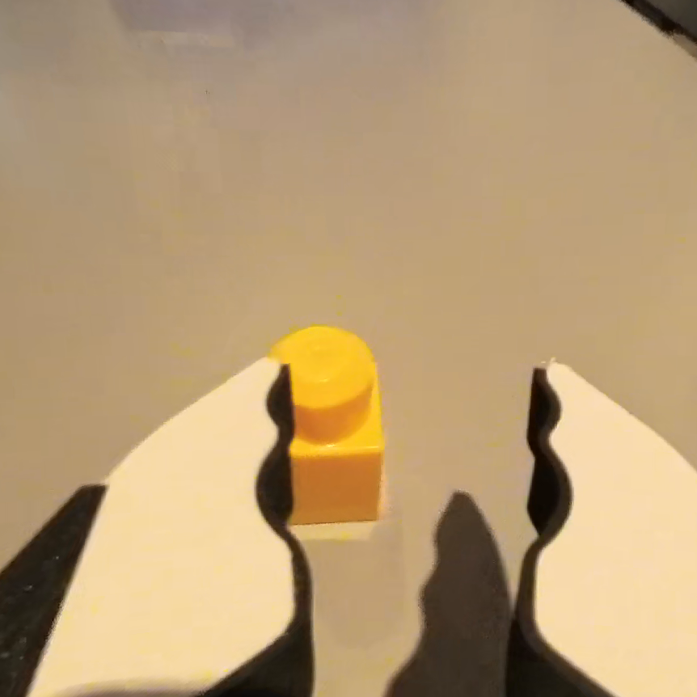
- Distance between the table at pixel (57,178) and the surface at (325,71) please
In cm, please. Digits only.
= 16.0
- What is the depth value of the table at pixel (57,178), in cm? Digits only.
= 31.0
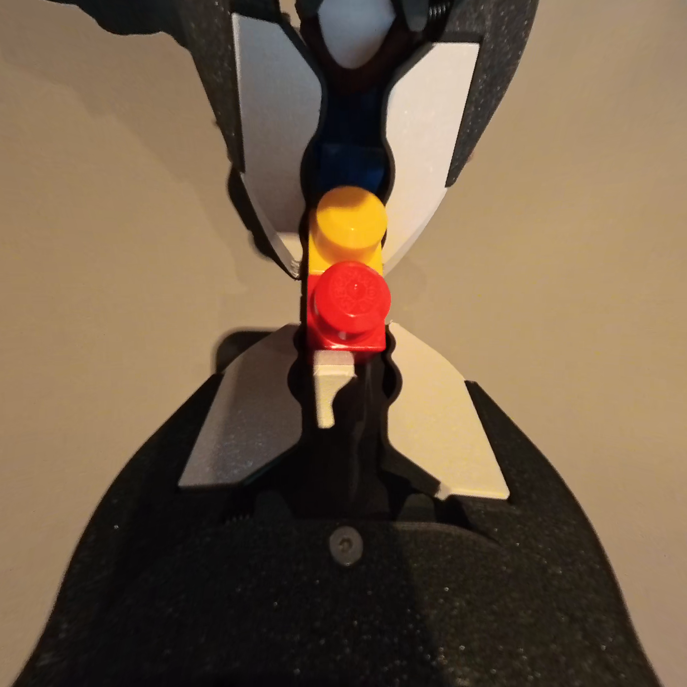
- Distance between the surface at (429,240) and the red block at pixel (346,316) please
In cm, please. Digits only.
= 11.0
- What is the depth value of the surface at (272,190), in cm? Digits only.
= 11.5
